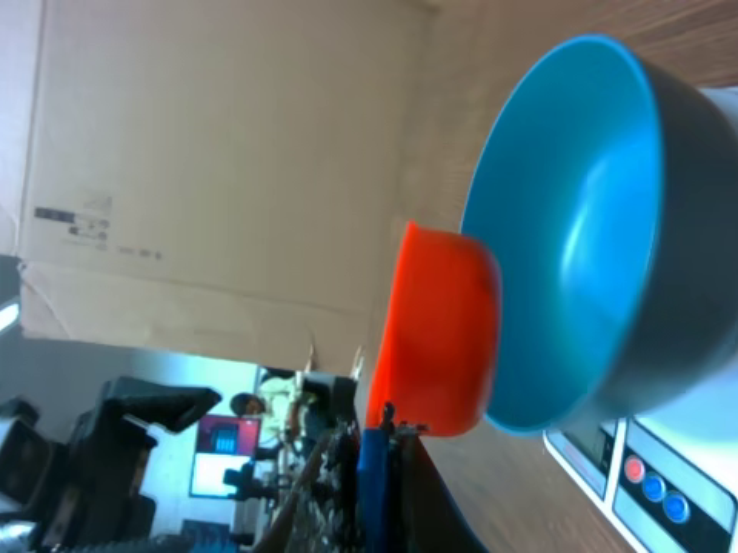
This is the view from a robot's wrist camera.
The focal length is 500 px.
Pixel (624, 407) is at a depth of 17.4 cm.
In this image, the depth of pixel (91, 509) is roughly 33.0 cm.
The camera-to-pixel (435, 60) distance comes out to 83.1 cm.
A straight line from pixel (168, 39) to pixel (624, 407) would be 94.0 cm long.
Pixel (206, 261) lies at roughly 100.9 cm from the camera.
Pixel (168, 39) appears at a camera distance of 86.9 cm.
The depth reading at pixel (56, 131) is 89.0 cm.
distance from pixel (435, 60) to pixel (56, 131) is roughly 67.3 cm
